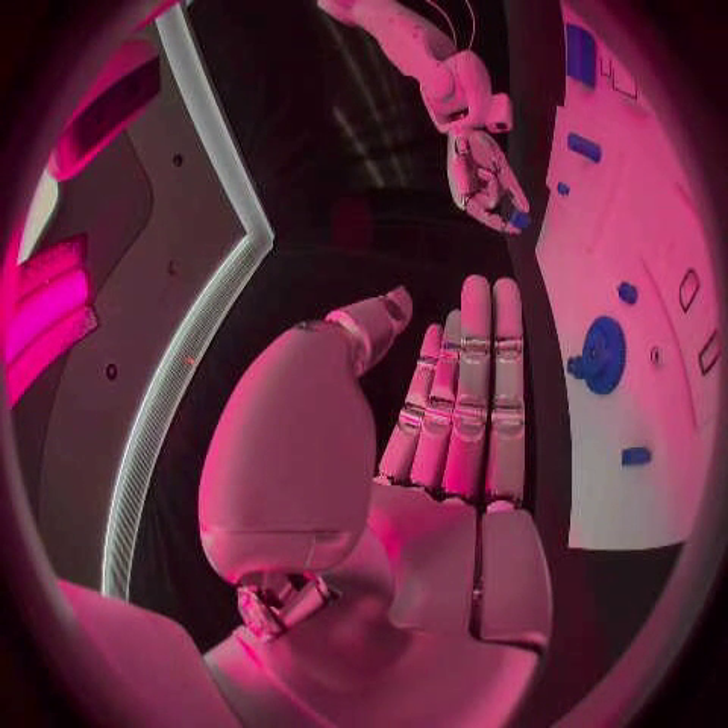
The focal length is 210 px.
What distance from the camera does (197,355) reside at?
3.080ft

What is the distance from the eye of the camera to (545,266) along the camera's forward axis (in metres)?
0.260
